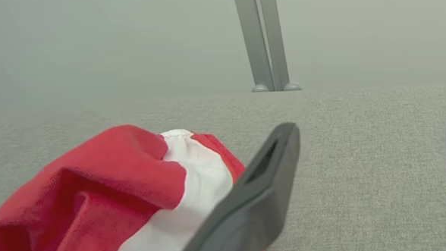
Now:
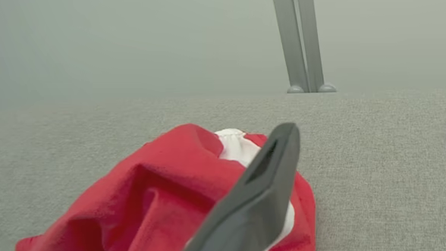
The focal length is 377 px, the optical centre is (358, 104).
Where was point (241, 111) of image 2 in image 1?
[197, 112]
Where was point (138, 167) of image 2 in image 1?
[64, 170]
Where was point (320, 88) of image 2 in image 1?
[285, 86]
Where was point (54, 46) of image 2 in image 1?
[5, 48]
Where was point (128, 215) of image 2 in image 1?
[57, 220]
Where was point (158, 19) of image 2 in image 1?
[115, 18]
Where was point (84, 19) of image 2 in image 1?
[36, 19]
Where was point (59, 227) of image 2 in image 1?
out of view
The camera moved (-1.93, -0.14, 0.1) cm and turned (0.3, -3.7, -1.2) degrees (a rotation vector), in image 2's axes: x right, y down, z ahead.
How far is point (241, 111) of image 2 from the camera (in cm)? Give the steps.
In image 1: (197, 112)
Lens distortion: small
Corrected for the turn = (197, 112) rotated by (-0.3, 3.7, 1.2) degrees = (225, 111)
Shift in x = 225 - 241 = -16 px
Pixels from centre = 225 - 358 = -133 px
Depth = (focal length · move right - pixels from centre · move ahead) / shift = (377 · (-1.93) - (-133) · 0.1) / (-16) = (-727.61 - (-13.3)) / (-16) = -714.31 / (-16) = 44.6 cm
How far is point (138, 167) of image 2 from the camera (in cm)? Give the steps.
In image 1: (64, 170)
Lens distortion: too large to triangulate
Depth by eye ≈ 17.3 cm
